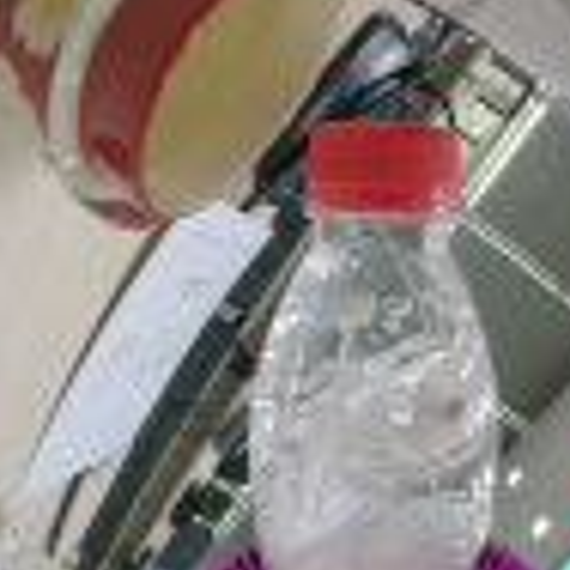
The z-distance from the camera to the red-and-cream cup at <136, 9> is 0.083 metres.
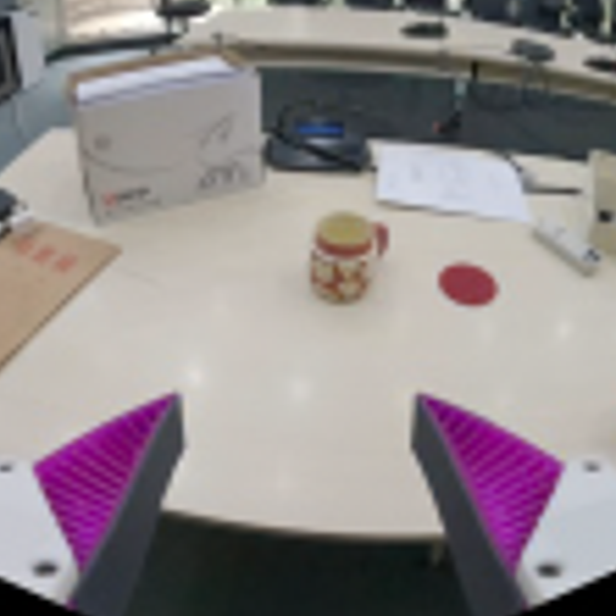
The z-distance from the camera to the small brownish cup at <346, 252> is 0.605 metres.
